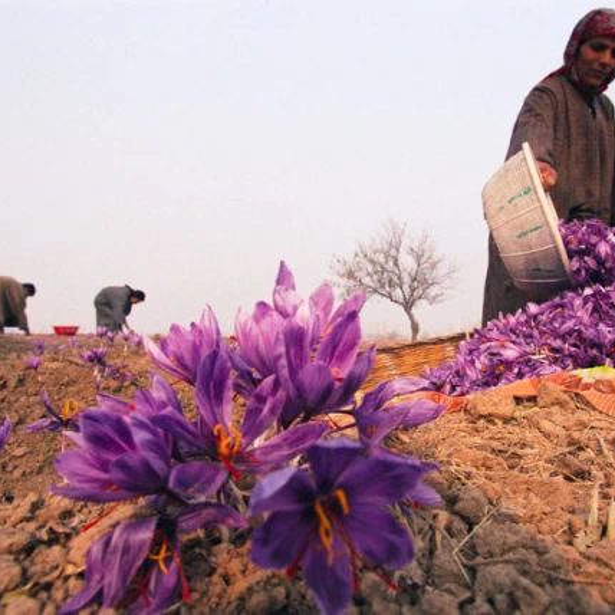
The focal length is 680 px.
[request] Please report the distance between the lens and the man's head scarf. Answer in feet.
[reply] 8.5
[request] Please report the distance between the lens and the worker in grey shawl at x=576, y=147. Answer in feet.
[reply] 9.0
[request] Please report the distance between the lens and the pile of purple flowers at x=594, y=324. Answer in feet.
[reply] 6.7
[request] Please report the distance between the lens and point x=119, y=437. Answer in feet.
[reply] 2.5
